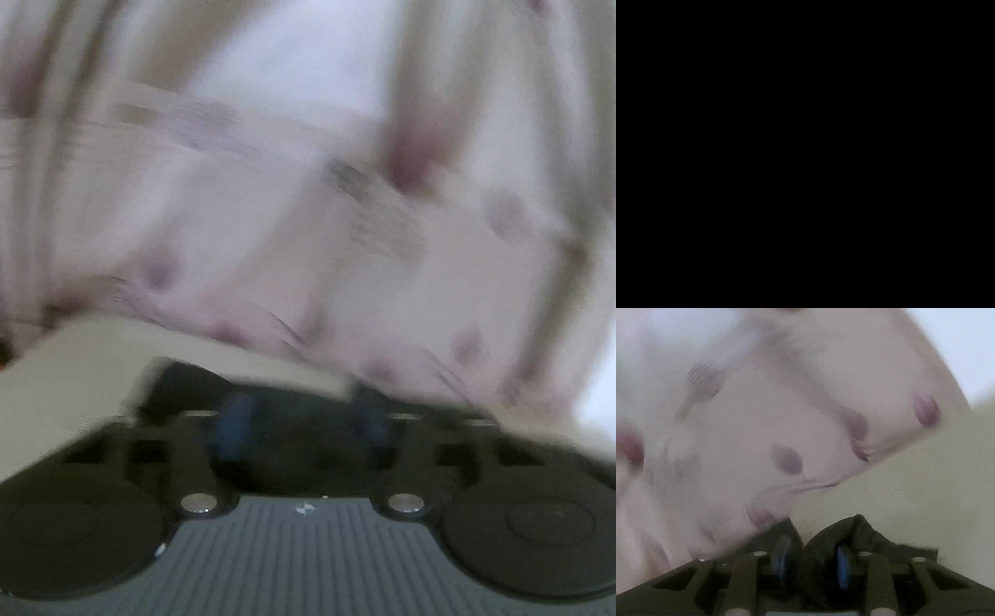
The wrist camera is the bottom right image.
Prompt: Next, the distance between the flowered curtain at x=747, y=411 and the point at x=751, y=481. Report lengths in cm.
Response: About 14.8 cm apart.

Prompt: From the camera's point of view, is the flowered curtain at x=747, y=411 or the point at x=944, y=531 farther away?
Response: The flowered curtain at x=747, y=411 is deeper.

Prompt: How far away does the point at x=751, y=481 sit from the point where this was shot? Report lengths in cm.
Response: 50.5 cm, roughly.

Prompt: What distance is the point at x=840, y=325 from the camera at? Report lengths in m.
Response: The depth is 0.356 m.

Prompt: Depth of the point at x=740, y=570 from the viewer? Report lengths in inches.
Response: Close to 3.0 in.

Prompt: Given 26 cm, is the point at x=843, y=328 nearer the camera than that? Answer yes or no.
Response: No

